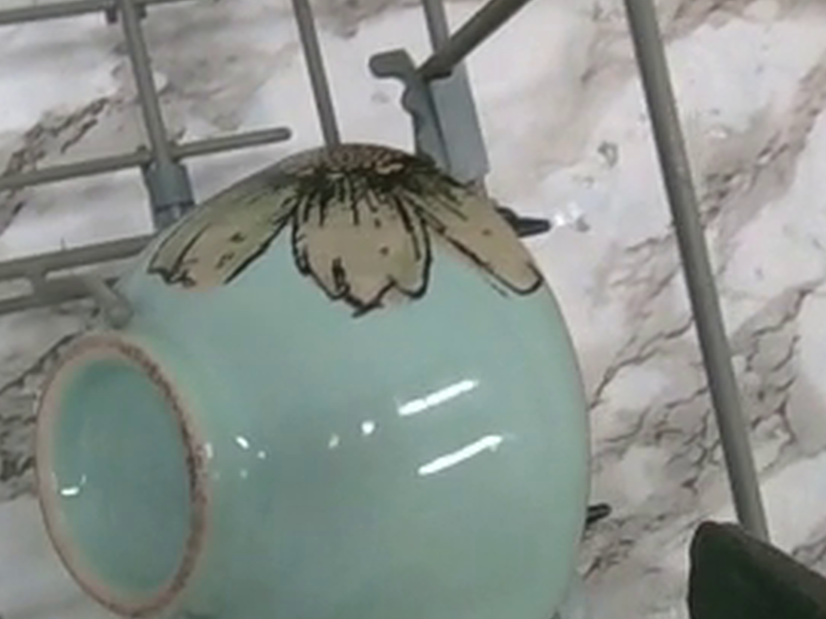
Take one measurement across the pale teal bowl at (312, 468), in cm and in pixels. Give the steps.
True span: about 9.8 cm
Edge pixels: (123, 298), (575, 569)
Span in the image = sqrt((575 - 123)^2 + (569 - 298)^2) = 527 px
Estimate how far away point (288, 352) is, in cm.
20.4
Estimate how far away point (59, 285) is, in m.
0.317
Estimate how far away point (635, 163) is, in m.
0.376
